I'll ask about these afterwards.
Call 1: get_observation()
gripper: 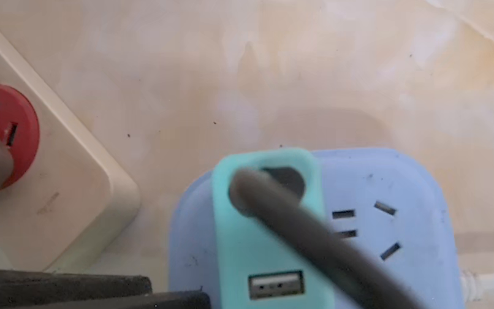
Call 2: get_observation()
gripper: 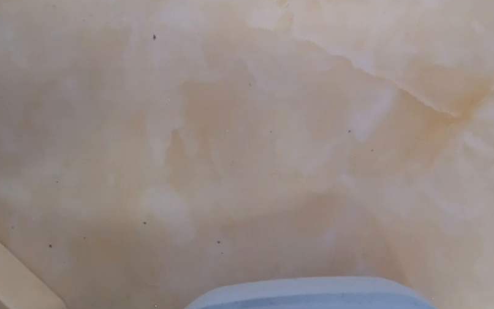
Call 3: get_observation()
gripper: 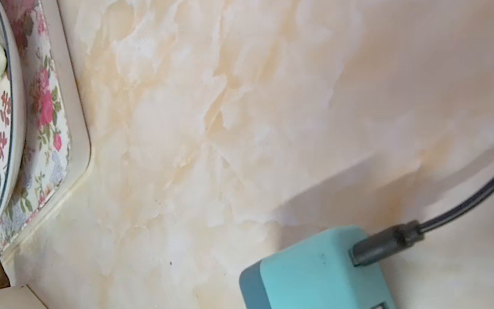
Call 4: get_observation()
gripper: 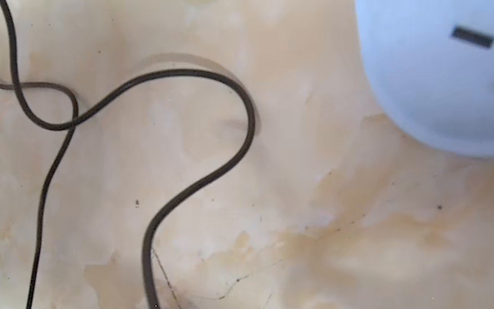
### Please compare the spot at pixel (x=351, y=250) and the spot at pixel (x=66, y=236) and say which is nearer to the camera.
the spot at pixel (x=351, y=250)

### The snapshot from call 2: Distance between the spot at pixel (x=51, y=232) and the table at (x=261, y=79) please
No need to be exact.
10 cm

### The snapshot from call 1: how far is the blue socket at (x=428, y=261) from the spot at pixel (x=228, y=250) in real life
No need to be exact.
8 cm

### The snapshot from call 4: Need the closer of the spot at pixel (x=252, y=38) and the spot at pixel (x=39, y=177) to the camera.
the spot at pixel (x=252, y=38)

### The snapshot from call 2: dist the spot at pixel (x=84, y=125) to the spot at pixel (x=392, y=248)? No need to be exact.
13 cm

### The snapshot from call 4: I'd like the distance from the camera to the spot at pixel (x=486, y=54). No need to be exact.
8 cm

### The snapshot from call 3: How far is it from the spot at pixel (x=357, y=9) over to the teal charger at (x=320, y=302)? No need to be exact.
10 cm

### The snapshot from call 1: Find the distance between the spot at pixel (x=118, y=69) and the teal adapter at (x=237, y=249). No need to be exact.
12 cm

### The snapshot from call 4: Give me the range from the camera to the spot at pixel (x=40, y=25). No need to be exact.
21 cm

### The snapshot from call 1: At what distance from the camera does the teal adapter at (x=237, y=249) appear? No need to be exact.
9 cm

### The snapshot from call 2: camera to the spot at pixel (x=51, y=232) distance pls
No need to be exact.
16 cm

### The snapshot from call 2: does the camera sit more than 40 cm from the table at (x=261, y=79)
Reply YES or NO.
NO

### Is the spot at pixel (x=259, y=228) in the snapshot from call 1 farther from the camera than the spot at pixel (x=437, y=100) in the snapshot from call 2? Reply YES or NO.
NO

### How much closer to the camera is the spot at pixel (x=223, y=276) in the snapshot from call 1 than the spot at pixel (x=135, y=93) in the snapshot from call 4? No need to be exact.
8 cm

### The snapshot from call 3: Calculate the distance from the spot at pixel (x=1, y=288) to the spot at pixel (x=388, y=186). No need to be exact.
36 cm

